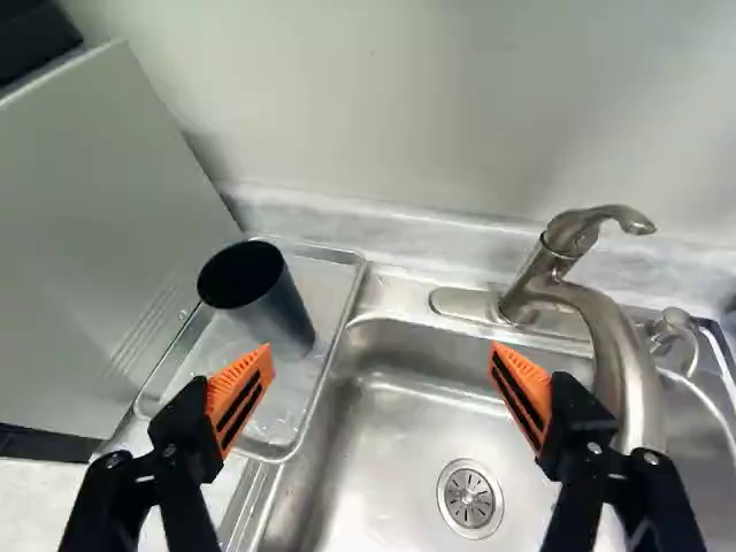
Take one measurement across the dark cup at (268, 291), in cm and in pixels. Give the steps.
Real span: about 7.5 cm
Edge pixels: (245, 325), (287, 264)
Span in pixels = sqrt((287 - 245)^2 + (325 - 264)^2) = 74 px
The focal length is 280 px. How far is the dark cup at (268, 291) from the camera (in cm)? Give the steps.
Depth = focal length * real span / span in pixels = 280 * 7.5 / 74 = 28.4 cm
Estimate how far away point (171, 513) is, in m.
0.084
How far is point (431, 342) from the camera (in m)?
0.462
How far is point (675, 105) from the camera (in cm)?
26.2
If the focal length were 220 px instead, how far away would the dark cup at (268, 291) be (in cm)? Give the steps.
Depth = focal length * real span / span in pixels = 220 * 7.5 / 74 = 22.3 cm
